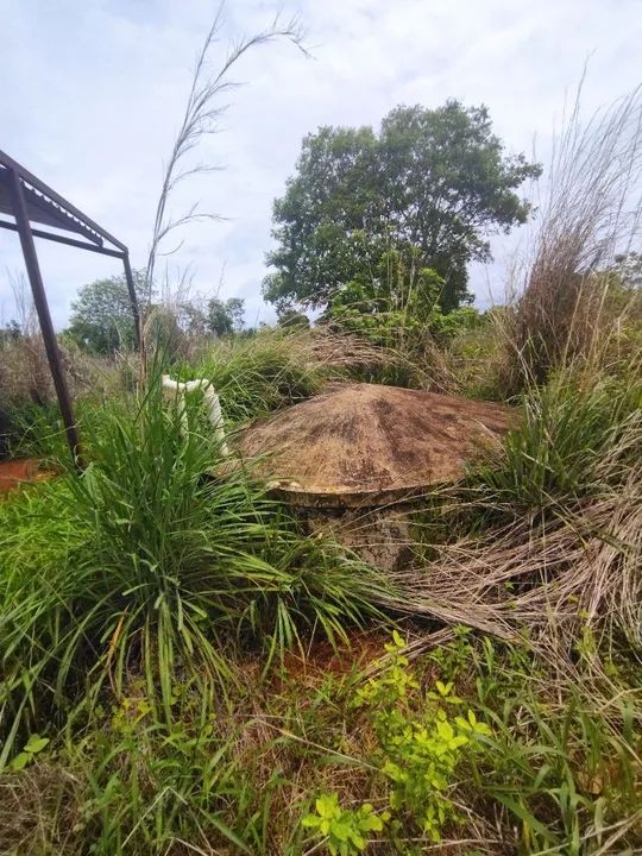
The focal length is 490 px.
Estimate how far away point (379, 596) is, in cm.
219.5
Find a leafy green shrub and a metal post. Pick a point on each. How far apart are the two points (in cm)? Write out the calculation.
Leafy green shrub: pixel (406, 756), depth ≈ 144.1 cm
Metal post: pixel (45, 316), depth ≈ 344.5 cm
Difference across the image ≈ 277.0 cm
Depth difference = 344.5 − 144.1 = 200.4 cm
Total distance = √(difference across the image² + depth difference²) = √(277.0² + 200.4²) = 341.9 cm
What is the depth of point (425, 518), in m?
2.40
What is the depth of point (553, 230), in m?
3.53
